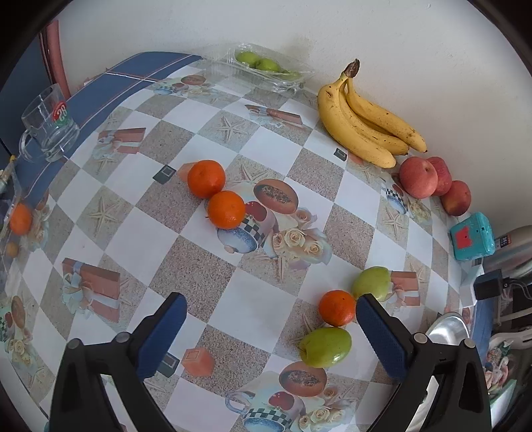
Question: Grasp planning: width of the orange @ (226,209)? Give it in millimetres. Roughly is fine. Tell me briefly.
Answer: About 35 mm, judging by the image.

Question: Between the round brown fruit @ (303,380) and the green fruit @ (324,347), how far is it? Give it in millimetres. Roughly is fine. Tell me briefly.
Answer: 53 mm or so.

